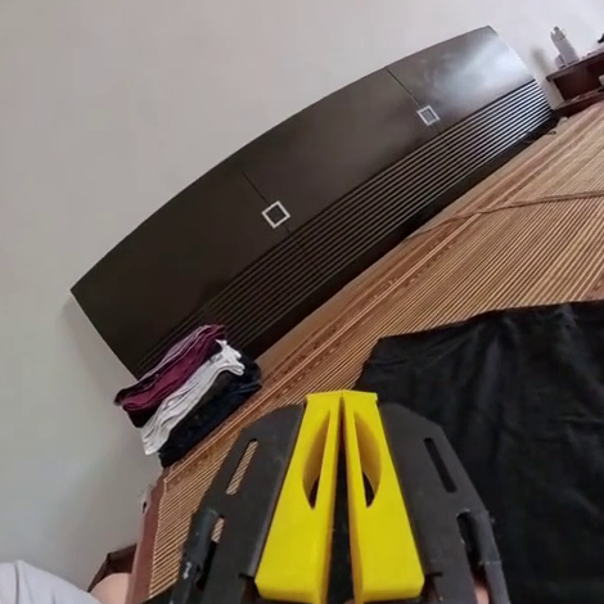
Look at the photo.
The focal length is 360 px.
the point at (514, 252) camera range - 62 centimeters
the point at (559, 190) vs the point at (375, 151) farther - the point at (375, 151)
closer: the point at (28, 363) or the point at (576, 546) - the point at (576, 546)
